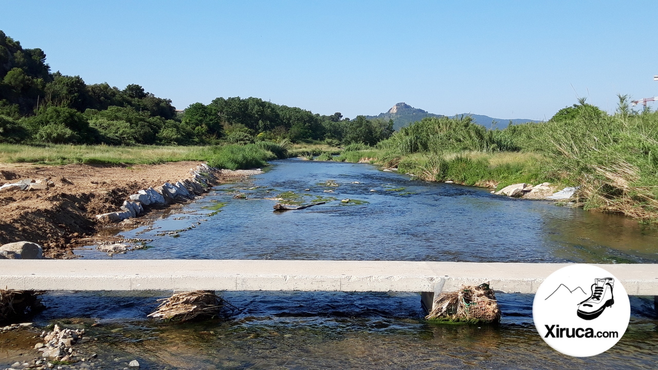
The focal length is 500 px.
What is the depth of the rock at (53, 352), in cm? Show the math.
Opposite edges: (41, 356), (64, 351)
Real size ≈ 20.8 cm
Size in the image = √((64 - 41)² + (356 - 351)²) = 24 px
Distance from the camera = focal length · real size / size in the image = 500 · 20.8 / 24 = 433.3 cm
